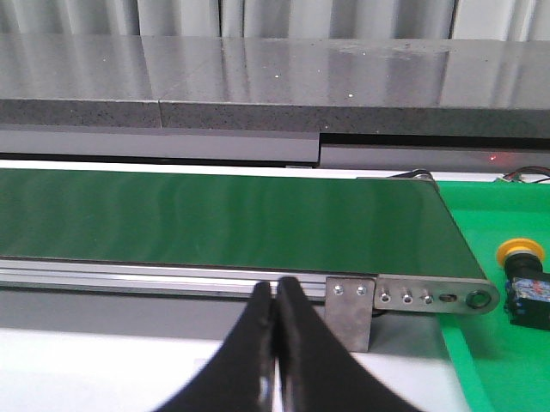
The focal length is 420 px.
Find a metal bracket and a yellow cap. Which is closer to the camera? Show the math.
Metal bracket: at (350, 295), depth ≈ 29.2 cm
Yellow cap: at (520, 244), depth ≈ 37.1 cm
Depths: 29.2 < 37.1
Closer: metal bracket
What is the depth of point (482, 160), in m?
0.561
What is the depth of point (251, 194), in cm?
39.0
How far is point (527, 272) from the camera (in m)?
0.341
